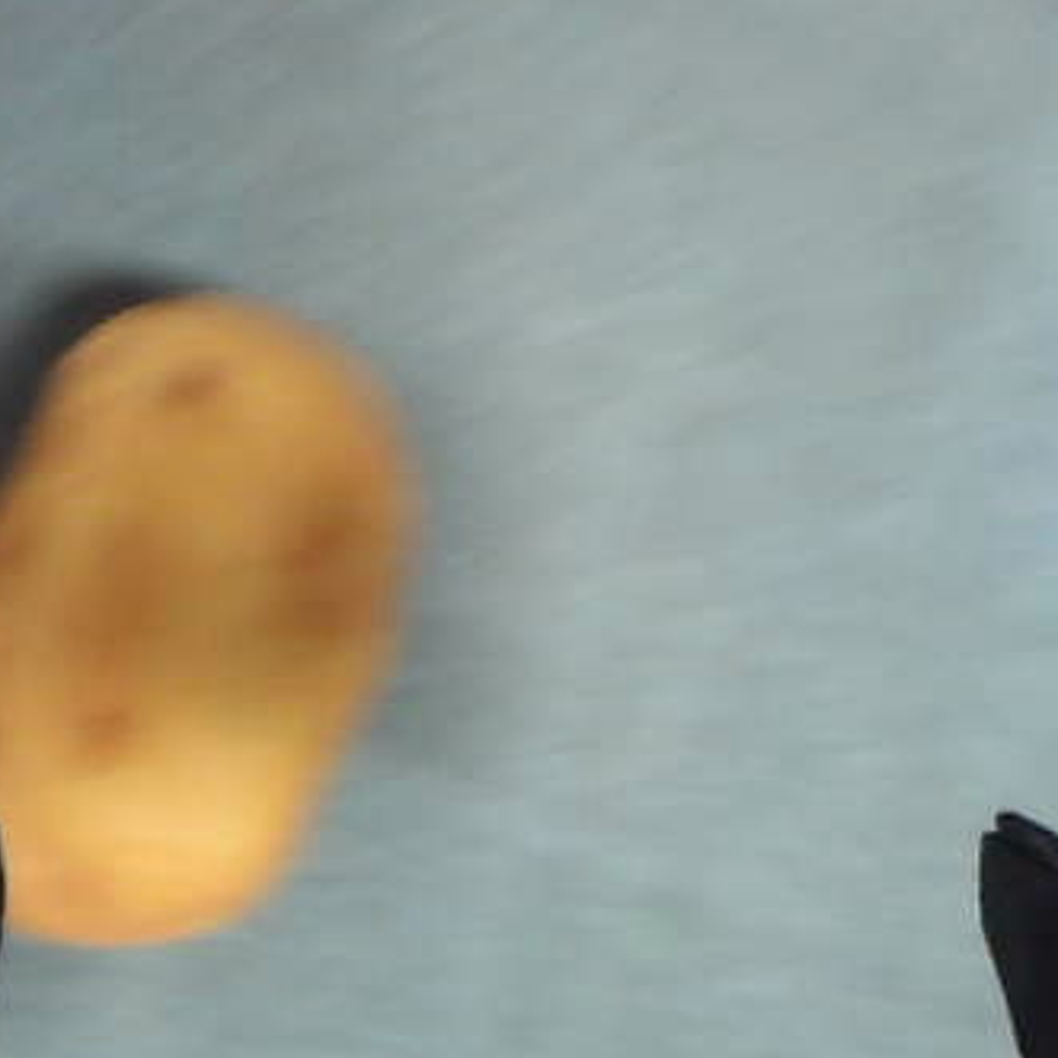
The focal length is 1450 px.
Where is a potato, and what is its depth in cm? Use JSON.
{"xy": [171, 615], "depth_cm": 18.7}
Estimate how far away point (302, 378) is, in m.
0.203
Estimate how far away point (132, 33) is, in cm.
23.8
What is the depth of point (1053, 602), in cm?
26.7
